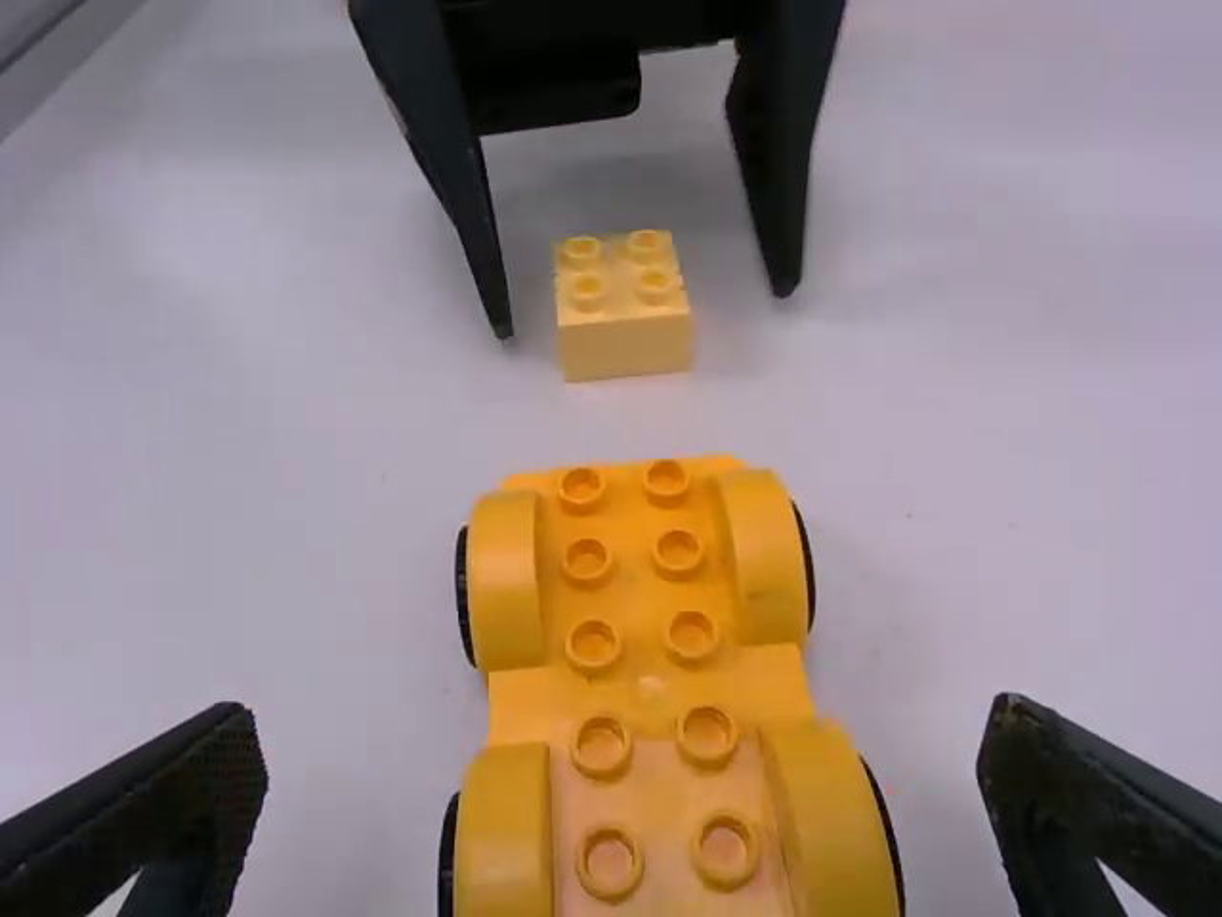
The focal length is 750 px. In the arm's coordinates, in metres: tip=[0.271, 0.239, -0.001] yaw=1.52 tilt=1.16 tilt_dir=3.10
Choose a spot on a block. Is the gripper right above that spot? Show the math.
Block: at (629, 344)
Where the gripper would land: (622, 786)
Error right in the image ≈ 0.003 m
Error up in the image ≈ 0.107 m
Image right, in the arm's axes = (cos(yaw), sin(yaw)) = (cos(1.52), sin(1.52)) = (0.051, 0.999)
Image up, in the arm's axes = (-sin(yaw), cos(yaw)) = (-0.999, 0.051)
Move = error right · image right + error up · image up = 0.003 · (0.051, 0.999) + 0.107 · (-0.999, 0.051) = (-0.107, 0.008) m
New position = tip + move = (0.271, 0.239) + (-0.107, 0.008) = (0.164, 0.247) m
Length of the move = √((-0.107)² + 0.008²) = 0.107 m
Lined up (within 0.02 m)? 0.107 ≥ 0.02, so no
